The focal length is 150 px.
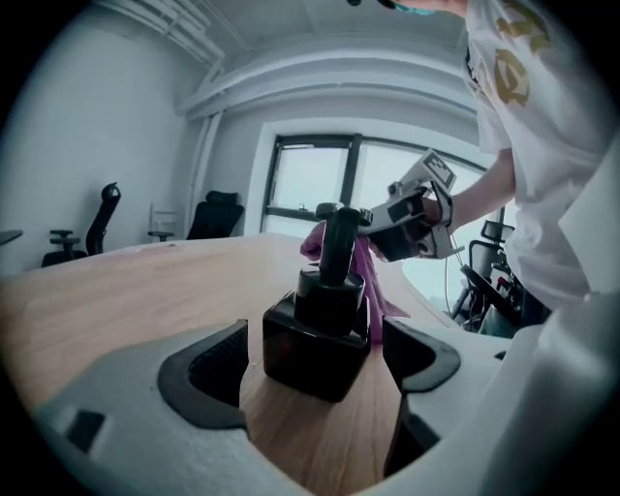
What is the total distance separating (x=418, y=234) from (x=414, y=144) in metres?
1.543

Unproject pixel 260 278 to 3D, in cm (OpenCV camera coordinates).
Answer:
(-10.4, 5.7, 26.4)

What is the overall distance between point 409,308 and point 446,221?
16.8 centimetres

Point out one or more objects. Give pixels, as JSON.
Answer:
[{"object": "bottle", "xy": [315, 344]}, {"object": "tall pump", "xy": [338, 243]}]

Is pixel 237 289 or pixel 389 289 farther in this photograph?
pixel 389 289

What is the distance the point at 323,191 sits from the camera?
1.444 metres

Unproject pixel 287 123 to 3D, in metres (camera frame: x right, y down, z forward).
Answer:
(-0.277, -1.224, 1.167)

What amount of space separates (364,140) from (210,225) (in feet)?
5.541

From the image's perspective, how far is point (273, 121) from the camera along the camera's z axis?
3.778 feet

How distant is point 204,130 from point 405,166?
7.239 ft

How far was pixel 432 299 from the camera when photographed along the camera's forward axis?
121.5cm

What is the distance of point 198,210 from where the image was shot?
3.923 feet

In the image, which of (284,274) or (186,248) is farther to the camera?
(186,248)

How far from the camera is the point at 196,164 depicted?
4.054ft

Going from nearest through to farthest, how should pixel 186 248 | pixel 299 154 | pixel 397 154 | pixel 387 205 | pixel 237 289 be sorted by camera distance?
pixel 387 205 < pixel 237 289 < pixel 186 248 < pixel 397 154 < pixel 299 154

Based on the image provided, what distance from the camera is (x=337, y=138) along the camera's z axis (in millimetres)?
1272

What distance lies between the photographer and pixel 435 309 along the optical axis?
0.234 metres

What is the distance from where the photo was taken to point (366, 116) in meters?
0.931
